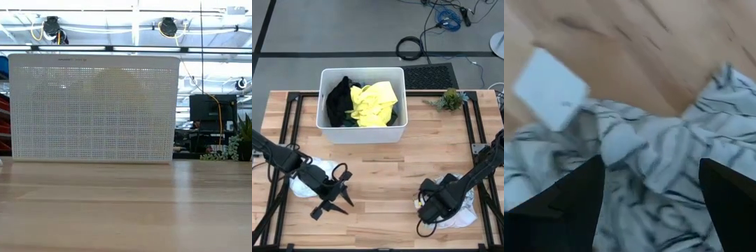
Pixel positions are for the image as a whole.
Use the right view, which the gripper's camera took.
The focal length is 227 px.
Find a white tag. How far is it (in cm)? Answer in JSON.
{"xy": [551, 88], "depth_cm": 13.6}
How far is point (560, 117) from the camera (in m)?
0.13
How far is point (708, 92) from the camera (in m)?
0.16
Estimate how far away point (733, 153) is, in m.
0.11
